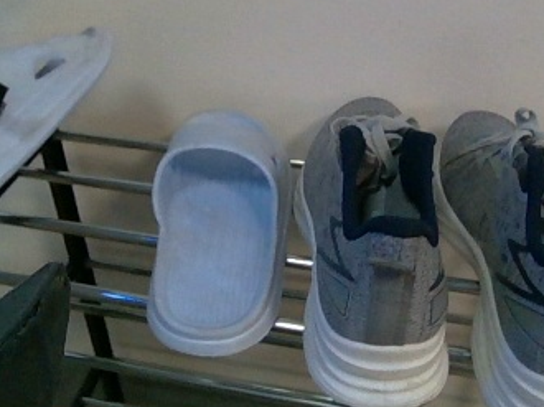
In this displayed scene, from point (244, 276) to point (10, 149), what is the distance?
16.1 centimetres

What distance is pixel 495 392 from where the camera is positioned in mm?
344

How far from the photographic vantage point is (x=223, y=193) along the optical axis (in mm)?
456

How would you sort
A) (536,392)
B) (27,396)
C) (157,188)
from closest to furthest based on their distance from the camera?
(27,396)
(536,392)
(157,188)

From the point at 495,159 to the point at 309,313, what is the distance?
0.143 m

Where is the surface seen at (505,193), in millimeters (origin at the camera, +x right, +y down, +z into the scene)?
(128, -6, 358)

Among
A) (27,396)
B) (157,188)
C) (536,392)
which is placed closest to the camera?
(27,396)

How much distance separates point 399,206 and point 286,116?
0.212 m

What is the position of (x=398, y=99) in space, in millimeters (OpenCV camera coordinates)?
(101, -84, 520)

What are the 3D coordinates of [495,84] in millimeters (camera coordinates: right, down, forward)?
(172, -92, 495)

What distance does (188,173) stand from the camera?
456mm

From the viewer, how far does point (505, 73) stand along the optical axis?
48.8 centimetres

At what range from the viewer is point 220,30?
51.4cm

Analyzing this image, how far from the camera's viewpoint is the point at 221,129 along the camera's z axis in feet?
1.492

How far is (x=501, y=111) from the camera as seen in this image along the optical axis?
1.665ft

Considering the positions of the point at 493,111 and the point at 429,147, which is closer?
the point at 429,147

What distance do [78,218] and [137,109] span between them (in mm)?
147

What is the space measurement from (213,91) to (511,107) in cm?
24.2

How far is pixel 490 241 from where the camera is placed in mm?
361

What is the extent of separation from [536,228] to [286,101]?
0.266 m

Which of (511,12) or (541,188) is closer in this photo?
(541,188)

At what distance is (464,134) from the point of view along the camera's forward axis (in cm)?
44.5

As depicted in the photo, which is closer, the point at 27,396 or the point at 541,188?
the point at 27,396
